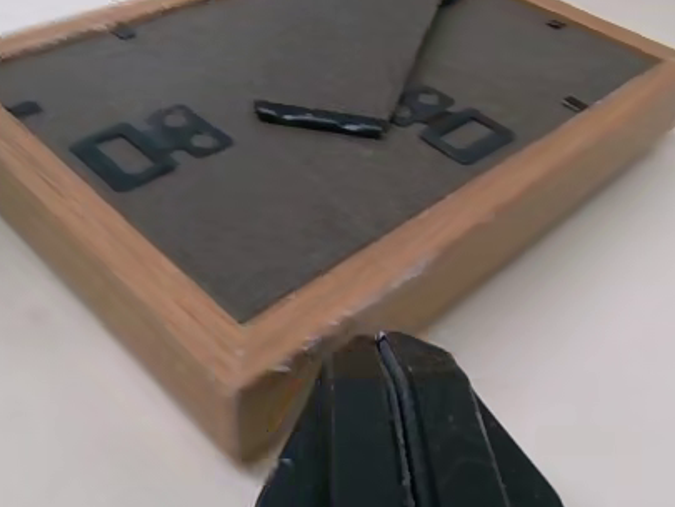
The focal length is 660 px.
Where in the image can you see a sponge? Can't see any sponge.
